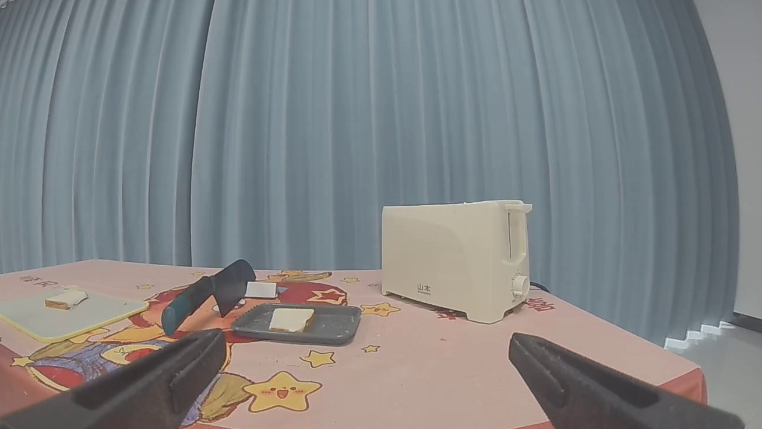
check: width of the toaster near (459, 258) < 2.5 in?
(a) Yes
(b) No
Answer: (b) No
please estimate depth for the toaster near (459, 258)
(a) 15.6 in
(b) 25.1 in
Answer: (a) 15.6 in
